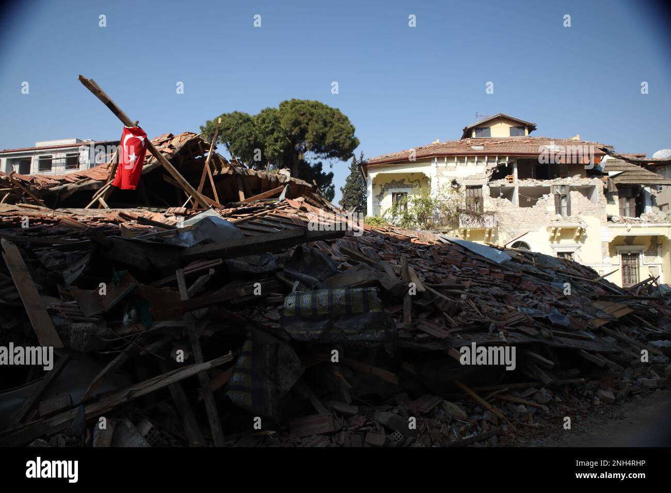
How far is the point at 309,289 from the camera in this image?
6336 mm

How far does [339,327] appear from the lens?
17.6 ft

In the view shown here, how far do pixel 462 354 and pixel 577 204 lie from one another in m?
22.5

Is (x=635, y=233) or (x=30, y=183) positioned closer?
(x=30, y=183)

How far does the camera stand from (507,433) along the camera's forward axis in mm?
5965

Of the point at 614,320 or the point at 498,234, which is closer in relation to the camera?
the point at 614,320

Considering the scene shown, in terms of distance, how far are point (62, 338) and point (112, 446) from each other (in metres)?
1.54

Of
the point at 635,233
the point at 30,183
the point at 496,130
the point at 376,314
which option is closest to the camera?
the point at 376,314

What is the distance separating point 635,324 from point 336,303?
8559mm

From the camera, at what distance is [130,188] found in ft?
32.1

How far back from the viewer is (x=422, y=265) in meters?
9.52

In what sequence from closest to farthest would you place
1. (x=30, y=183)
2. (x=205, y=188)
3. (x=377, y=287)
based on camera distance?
1. (x=377, y=287)
2. (x=30, y=183)
3. (x=205, y=188)

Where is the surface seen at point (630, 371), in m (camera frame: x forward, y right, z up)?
(8.12, 5.72, -2.42)

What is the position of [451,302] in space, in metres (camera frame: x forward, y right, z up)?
(7.34, 2.04, -0.99)

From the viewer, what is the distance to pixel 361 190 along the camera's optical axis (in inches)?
1772

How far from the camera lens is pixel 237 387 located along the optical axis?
4.90 m

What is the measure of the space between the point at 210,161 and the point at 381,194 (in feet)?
48.9

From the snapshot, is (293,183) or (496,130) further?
(496,130)

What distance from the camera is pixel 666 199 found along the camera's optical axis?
2719 cm

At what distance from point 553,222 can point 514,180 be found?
323 centimetres

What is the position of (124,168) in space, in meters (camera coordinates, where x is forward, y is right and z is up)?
(9.58, -4.84, 1.79)

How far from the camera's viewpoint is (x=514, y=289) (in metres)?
9.86

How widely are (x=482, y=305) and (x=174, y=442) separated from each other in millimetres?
5814
